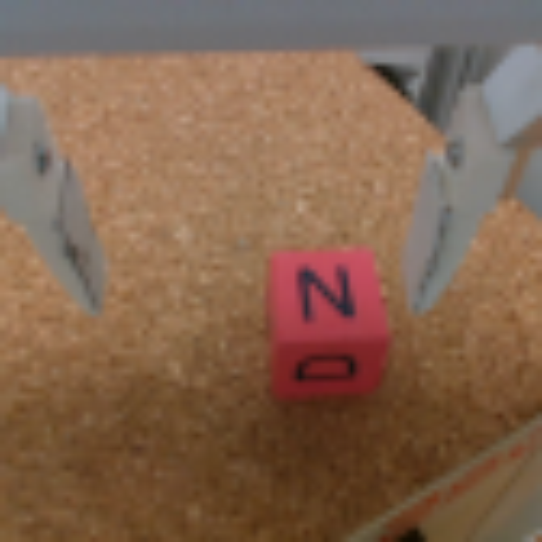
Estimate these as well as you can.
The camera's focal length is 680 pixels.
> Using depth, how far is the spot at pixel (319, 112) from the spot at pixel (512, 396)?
6.1 in
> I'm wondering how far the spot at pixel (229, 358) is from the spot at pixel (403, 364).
2.3 in
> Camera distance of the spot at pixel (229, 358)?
9.0 in
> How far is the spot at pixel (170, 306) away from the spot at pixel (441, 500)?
4.4 in
